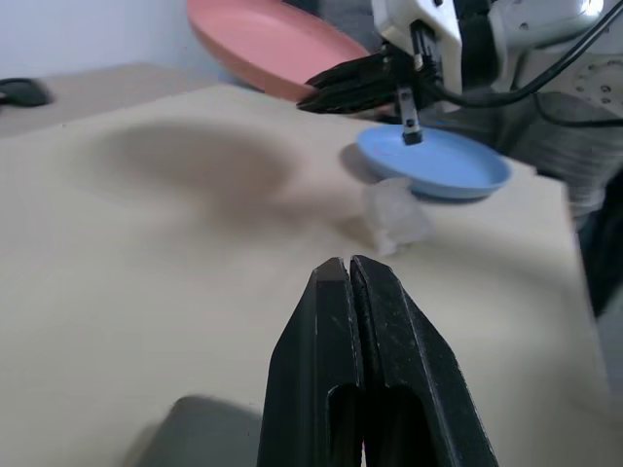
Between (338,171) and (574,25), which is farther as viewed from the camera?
(338,171)

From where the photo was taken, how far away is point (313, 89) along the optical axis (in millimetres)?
272

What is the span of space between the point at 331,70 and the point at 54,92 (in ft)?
1.566

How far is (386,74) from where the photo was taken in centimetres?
25.4

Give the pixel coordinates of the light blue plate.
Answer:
[434,163]

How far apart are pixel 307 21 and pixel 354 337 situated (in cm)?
42.3

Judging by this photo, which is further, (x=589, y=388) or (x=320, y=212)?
(x=320, y=212)

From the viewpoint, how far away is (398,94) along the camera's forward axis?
0.258 m

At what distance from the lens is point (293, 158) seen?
45.2 centimetres

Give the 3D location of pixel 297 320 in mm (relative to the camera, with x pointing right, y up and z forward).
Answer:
(-3, -16, 71)

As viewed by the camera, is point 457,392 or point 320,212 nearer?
point 457,392

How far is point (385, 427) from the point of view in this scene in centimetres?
6.0

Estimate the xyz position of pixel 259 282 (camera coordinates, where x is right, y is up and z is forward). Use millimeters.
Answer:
(-36, -33, 264)

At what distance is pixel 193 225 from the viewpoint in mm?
309

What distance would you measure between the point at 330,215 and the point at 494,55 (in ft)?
0.580

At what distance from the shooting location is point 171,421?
0.546ft

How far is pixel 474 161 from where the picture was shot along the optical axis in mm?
524

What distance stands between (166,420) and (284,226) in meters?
0.188
